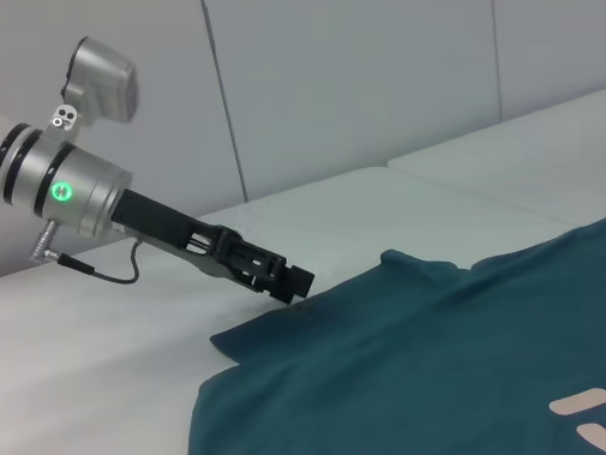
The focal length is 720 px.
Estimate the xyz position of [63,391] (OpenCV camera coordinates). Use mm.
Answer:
(-171, 117, 527)

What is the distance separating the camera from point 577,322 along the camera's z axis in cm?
47.4

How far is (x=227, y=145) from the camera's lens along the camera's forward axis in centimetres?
87.1

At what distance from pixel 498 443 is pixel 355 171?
22.83 inches

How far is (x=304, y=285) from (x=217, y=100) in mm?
390

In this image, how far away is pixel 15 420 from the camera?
0.500 metres

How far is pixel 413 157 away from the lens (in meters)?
0.933

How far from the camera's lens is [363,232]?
2.349ft

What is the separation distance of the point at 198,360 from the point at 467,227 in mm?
286

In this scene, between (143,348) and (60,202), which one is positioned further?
(143,348)

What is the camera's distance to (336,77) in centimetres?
90.5

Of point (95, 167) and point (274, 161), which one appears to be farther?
point (274, 161)

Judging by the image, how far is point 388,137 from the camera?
3.144 feet

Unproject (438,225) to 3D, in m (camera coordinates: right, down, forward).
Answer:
(0.130, -0.002, 0.695)

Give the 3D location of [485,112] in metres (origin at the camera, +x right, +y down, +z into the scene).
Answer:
(0.254, -0.161, 1.008)

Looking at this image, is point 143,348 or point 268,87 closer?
point 143,348

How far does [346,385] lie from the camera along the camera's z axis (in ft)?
1.481

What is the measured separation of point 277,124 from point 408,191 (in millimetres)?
192

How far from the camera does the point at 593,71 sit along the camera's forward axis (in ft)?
3.487

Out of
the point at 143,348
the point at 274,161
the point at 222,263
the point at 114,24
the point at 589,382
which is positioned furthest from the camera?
the point at 274,161

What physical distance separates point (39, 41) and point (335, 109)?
1.156 feet

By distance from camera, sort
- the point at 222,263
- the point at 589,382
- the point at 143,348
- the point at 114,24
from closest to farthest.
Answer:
the point at 589,382, the point at 222,263, the point at 143,348, the point at 114,24

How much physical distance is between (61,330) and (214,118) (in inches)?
13.04
